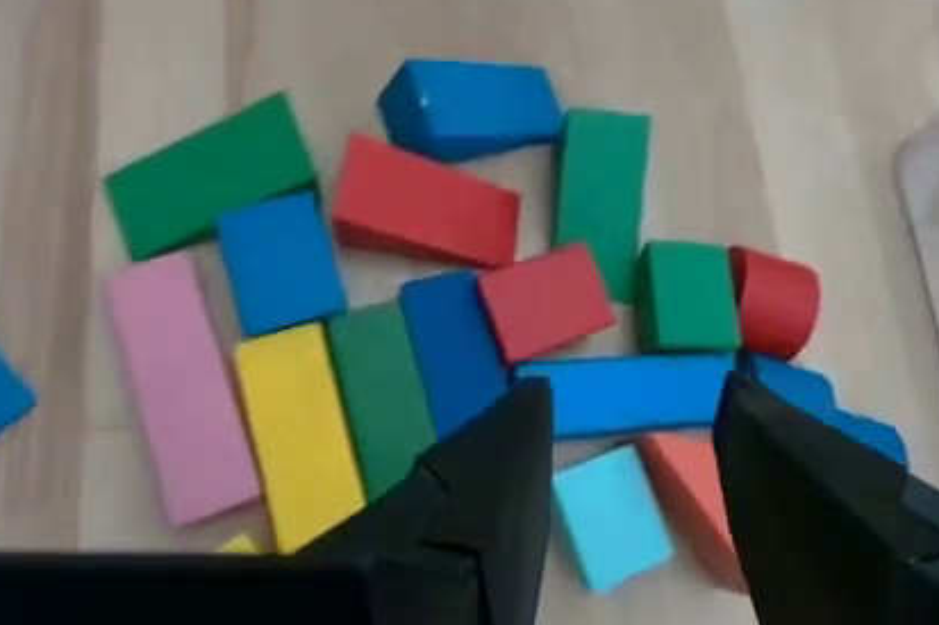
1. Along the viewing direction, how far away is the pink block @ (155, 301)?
21 cm
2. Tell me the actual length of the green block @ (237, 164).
6 cm
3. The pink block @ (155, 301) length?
8 cm
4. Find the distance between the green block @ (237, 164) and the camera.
23 cm
